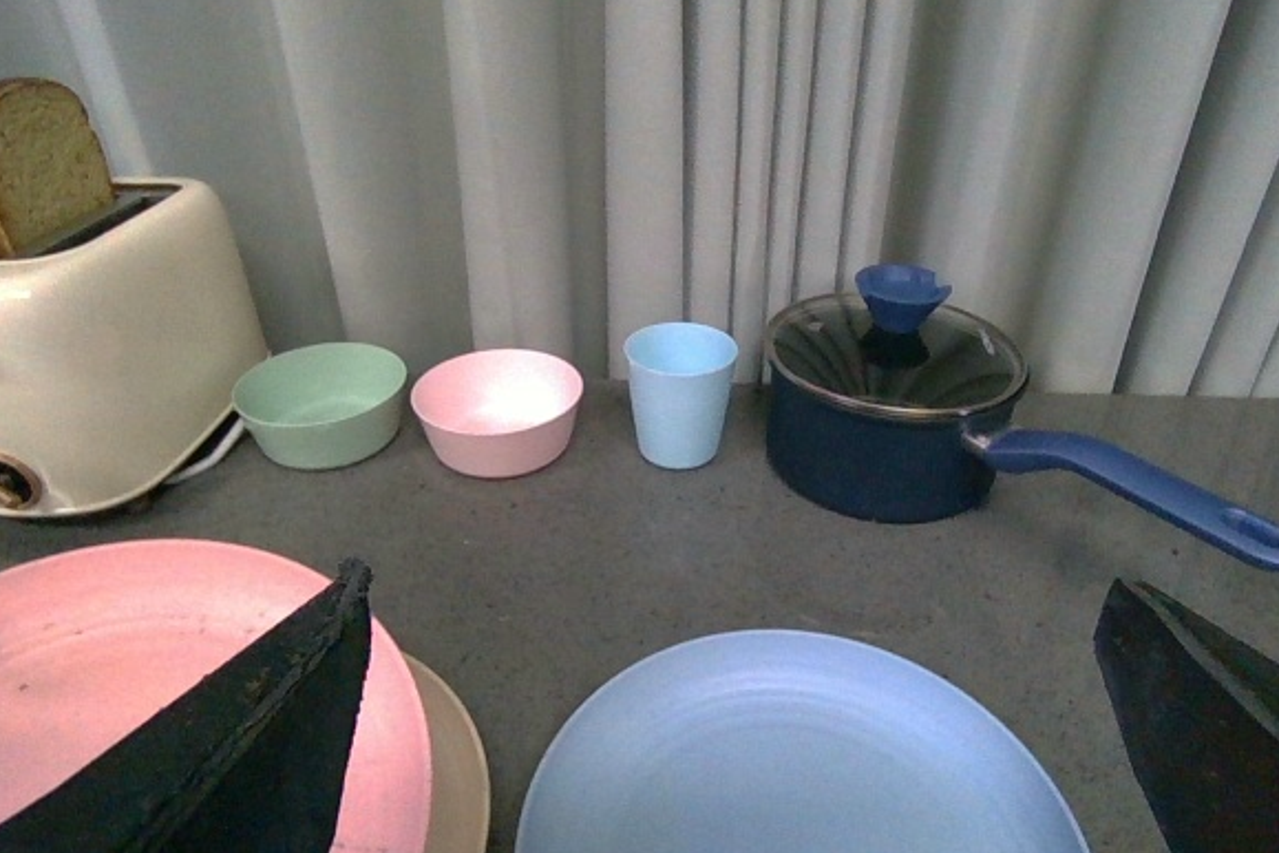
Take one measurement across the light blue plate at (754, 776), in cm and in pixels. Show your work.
Actual size ~ 21.3 cm
Edges: (535, 777), (1048, 777)
Size in the image = 1048 - 535 = 513 px
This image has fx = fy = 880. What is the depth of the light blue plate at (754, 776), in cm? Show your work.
Distance = focal length * actual size / size in the image = 880 * 21.3 / 513 = 36.5 cm
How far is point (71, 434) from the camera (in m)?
0.509
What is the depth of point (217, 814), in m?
0.071
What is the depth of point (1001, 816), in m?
0.365
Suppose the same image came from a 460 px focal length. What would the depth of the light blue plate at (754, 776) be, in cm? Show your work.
Distance = focal length * actual size / size in the image = 460 * 21.3 / 513 = 19.1 cm
